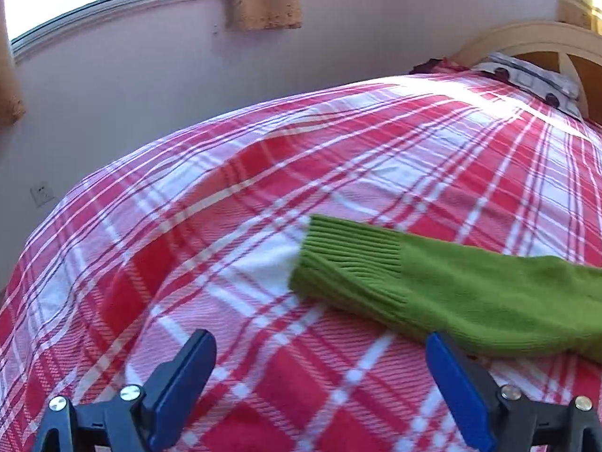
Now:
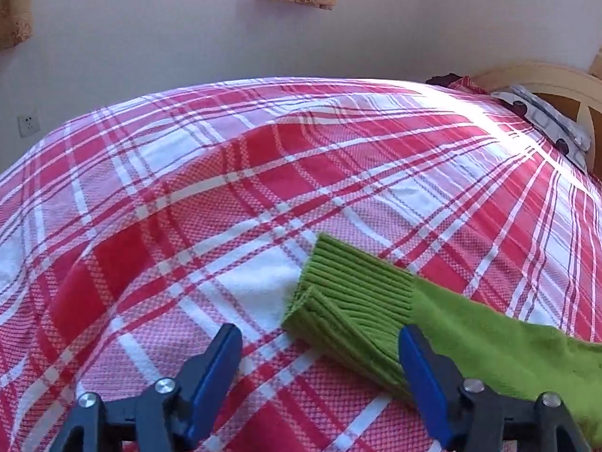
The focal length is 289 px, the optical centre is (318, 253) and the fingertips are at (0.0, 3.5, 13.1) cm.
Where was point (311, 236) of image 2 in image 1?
[307, 220]
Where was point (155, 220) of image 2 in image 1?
[178, 231]
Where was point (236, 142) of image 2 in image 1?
[232, 161]
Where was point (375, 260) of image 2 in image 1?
[364, 226]
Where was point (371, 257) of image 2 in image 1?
[360, 224]
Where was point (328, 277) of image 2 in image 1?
[325, 245]
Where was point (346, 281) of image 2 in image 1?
[341, 246]
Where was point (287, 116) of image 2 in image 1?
[273, 132]
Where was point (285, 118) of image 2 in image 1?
[271, 133]
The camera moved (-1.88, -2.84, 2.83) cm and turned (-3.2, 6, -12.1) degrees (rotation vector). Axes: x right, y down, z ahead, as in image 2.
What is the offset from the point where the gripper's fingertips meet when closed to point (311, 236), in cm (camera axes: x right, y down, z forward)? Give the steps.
Match in image 1: (307, 220)
Lens distortion: small
Without the rotation = (307, 220) rotated by (3.2, -6, 12.1) degrees = (286, 198)
Shift in y = 198 - 236 = -38 px
Pixels from centre = 198 - 253 = -55 px
Depth = (focal length · move down - pixels from centre · move ahead) / shift = (289 · (-2.84) - (-55) · 2.83) / (-38) = (-820.76 - (-155.65)) / (-38) = -665.11 / (-38) = 17.5 cm
Right of the camera = (x - centre x) · depth / focal length = (311 - 318) · 17.5 / 289 = -0.4 cm
Down from the camera = (y - centre y) · depth / focal length = (236 - 253) · 17.5 / 289 = -1.0 cm
Offset = (right, down, depth) - fingertips = (-0.4, -1.0, 17.5) - (0.0, 3.5, 13.1) = (-0.4, -4.5, 4.4) cm
Between the fingers? no
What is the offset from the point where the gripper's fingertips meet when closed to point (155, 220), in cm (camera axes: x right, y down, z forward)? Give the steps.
Match in image 1: (178, 231)
Lens distortion: large, but it has little effect on this depth
Without the rotation = (178, 231) rotated by (3.2, -6, 12.1) degrees = (147, 179)
Shift in y = 179 - 220 = -41 px
Pixels from centre = 179 - 253 = -74 px
Depth = (focal length · move down - pixels from centre · move ahead) / shift = (289 · (-2.84) - (-74) · 2.83) / (-41) = (-820.76 - (-209.42)) / (-41) = -611.34 / (-41) = 14.9 cm
Right of the camera ≈ -9.5 cm
Down from the camera ≈ -1.9 cm
Offset = (right, down, depth) - fingertips = (-9.5, -1.9, 14.9) - (0.0, 3.5, 13.1) = (-9.5, -5.4, 1.8) cm
Between the fingers? no
